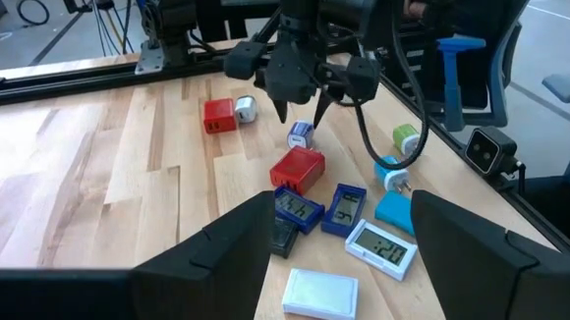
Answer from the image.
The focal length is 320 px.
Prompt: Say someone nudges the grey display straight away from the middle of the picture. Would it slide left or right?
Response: right

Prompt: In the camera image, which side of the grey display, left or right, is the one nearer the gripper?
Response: left

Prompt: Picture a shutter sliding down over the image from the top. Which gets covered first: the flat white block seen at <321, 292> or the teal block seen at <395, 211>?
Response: the teal block

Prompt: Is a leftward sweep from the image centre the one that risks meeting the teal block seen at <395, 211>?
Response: no

